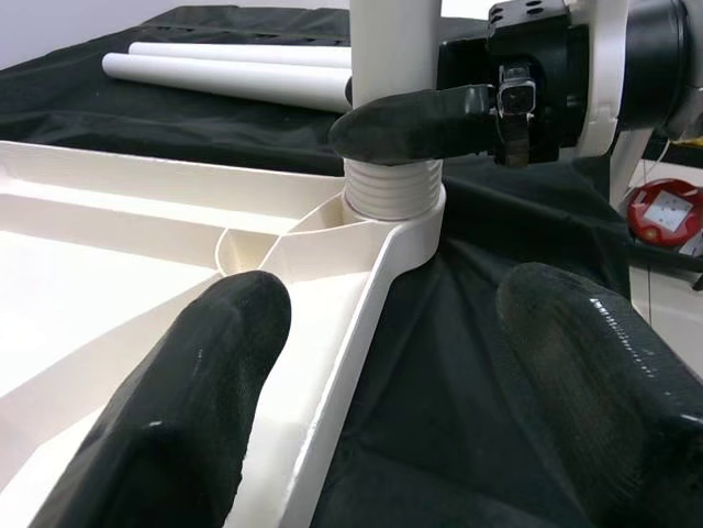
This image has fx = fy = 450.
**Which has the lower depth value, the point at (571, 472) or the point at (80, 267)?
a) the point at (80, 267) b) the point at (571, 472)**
b)

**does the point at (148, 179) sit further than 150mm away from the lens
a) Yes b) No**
a)

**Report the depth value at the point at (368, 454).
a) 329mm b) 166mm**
b)

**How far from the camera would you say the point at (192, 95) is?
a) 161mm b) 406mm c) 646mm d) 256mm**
b)

